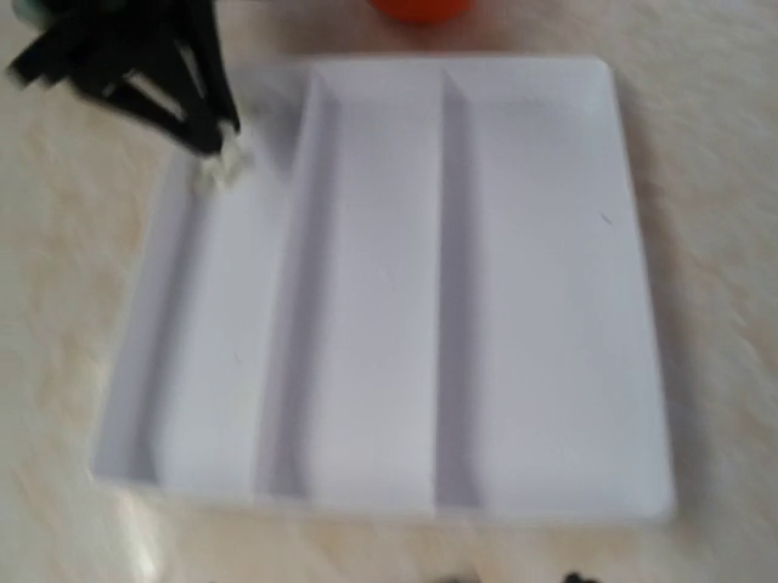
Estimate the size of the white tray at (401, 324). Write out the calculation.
Physical size ≈ 27.8 cm
Edge pixels: (138, 282), (647, 290)
Size in the image = √((647 - 138)² + (290 - 282)²) = 509 px
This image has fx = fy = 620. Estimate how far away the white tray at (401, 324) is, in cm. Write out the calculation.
Distance from the camera = focal length · physical size / size in the image = 620 · 27.8 / 509 = 33.9 cm
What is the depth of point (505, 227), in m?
0.35
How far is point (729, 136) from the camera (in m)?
0.36
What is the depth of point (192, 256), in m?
0.36
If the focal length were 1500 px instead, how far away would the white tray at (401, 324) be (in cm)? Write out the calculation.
Distance from the camera = focal length · physical size / size in the image = 1500 · 27.8 / 509 = 81.9 cm
